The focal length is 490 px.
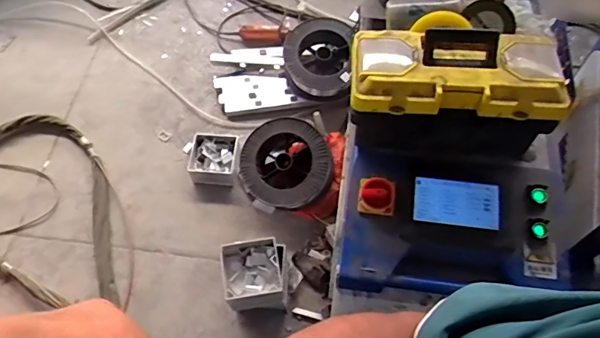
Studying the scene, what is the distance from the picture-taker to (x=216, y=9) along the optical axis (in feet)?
7.015

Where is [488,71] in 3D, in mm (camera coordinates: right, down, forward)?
(313, -162, 816)

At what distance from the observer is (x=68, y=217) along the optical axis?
1686 mm

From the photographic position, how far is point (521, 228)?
35.34 inches

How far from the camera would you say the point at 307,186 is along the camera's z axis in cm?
163.0

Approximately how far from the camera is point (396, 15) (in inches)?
44.60

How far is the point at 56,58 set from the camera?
206.8 centimetres

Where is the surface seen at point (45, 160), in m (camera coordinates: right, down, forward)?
(-0.932, -0.031, 1.798)

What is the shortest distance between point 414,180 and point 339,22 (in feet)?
3.929

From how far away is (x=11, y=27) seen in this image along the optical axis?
2.162 metres

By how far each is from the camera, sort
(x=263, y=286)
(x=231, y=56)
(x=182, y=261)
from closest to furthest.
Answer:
(x=263, y=286)
(x=182, y=261)
(x=231, y=56)

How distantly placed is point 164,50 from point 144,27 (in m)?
0.208

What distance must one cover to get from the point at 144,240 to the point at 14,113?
2.572 ft

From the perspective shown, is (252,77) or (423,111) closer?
(423,111)

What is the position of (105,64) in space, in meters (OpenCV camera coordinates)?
(-0.798, -0.429, 2.017)

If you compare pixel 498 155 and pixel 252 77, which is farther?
pixel 252 77

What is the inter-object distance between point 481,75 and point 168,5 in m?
1.719

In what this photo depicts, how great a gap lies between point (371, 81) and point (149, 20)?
1.606m

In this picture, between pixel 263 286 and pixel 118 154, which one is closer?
pixel 263 286

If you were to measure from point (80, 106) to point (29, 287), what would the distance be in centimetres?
72.4

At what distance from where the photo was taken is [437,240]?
2.982 ft

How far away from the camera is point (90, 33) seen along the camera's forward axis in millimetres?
2114

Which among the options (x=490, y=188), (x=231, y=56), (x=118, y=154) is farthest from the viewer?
(x=231, y=56)
